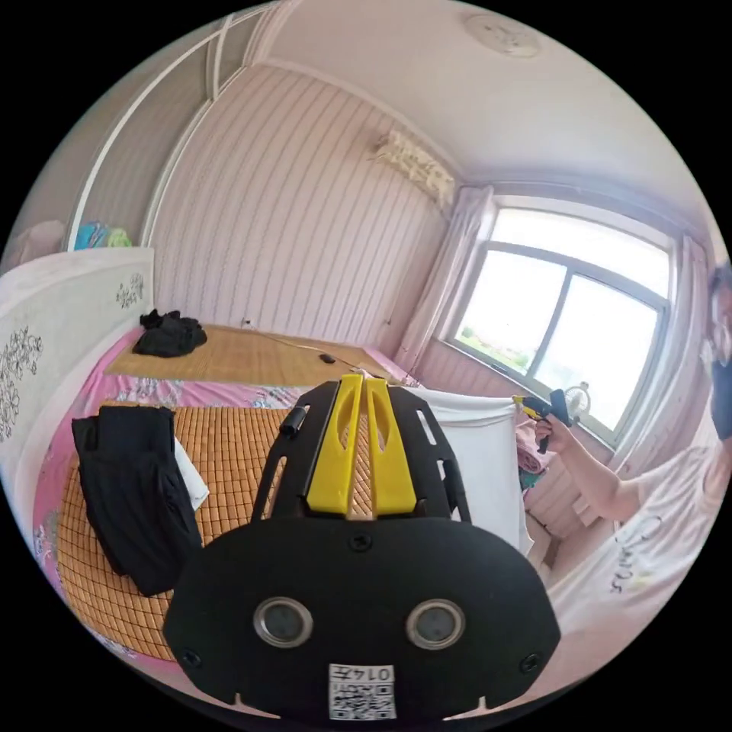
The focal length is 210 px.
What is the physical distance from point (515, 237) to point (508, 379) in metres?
1.854

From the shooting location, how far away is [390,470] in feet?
0.231

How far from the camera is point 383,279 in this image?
228.8 cm

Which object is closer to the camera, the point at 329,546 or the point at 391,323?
the point at 329,546

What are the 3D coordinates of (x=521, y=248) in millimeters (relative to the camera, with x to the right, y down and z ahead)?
(1872, -1524, 1977)

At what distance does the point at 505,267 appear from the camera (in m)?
2.189

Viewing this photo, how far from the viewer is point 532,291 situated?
1921mm

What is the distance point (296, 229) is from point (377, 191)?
95.2 cm

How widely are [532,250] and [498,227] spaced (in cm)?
65.1

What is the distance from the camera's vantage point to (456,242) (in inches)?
91.66

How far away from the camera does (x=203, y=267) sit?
1.313 metres

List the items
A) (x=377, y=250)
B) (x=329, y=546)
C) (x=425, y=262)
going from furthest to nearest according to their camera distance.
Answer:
(x=425, y=262) > (x=377, y=250) > (x=329, y=546)

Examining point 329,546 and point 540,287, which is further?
point 540,287

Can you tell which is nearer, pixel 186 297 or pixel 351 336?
pixel 186 297

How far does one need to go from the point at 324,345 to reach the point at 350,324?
47.0 centimetres

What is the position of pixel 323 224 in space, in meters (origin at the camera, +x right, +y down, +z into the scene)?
(-0.417, -1.371, 1.695)

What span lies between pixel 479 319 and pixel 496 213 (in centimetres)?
162.7

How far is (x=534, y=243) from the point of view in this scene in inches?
72.21

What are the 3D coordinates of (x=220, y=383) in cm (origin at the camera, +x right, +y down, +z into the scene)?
(-72.2, 5.2, 90.5)

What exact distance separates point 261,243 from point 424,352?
7.065ft

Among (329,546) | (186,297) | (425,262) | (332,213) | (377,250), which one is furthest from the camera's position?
(425,262)

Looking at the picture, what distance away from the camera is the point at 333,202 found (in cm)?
162.5

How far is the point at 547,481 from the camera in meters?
1.400
